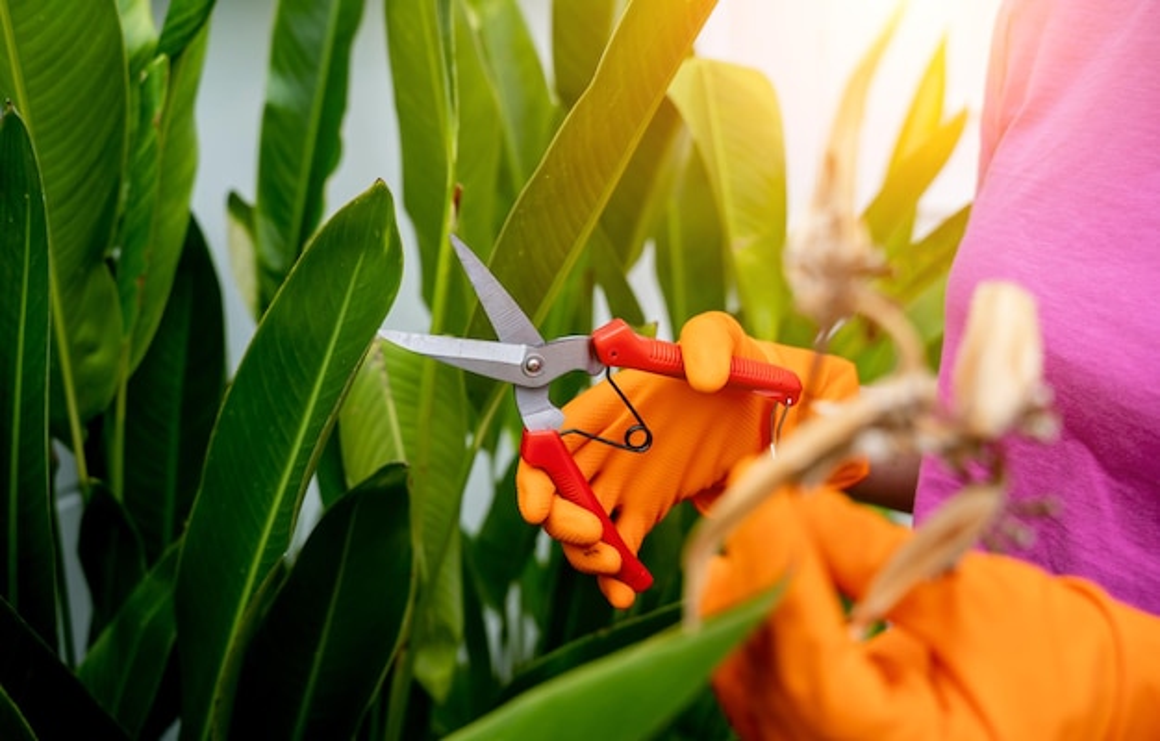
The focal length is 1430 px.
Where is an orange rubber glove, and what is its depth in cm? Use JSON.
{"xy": [679, 441], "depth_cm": 64.2}
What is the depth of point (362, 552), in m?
0.65
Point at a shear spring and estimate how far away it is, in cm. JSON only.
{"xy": [629, 432], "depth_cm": 63.4}
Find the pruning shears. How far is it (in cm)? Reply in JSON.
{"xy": [566, 358], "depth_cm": 61.2}
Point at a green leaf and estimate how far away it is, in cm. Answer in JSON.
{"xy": [436, 464], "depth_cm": 76.8}
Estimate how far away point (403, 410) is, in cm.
80.8
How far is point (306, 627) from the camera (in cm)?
65.3
